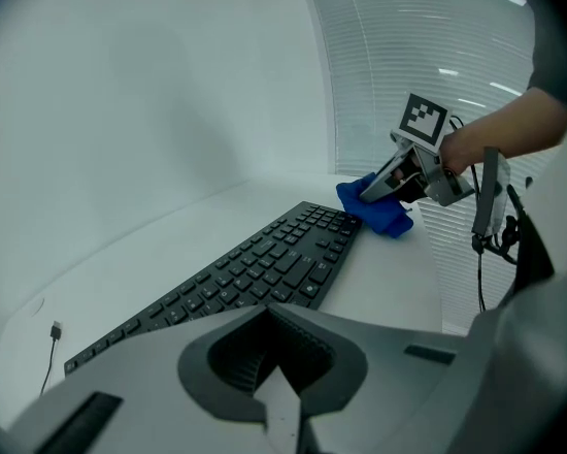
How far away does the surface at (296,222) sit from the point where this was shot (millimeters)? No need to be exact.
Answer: 262 millimetres
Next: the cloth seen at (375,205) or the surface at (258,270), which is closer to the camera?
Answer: the surface at (258,270)
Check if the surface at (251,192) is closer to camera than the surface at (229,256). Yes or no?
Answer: no
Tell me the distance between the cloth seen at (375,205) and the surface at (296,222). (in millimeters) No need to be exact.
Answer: 139 millimetres
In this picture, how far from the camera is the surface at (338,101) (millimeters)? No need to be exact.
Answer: 504 millimetres
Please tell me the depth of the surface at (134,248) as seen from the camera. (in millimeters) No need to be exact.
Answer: 248 millimetres
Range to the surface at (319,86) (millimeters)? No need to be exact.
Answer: 486 millimetres
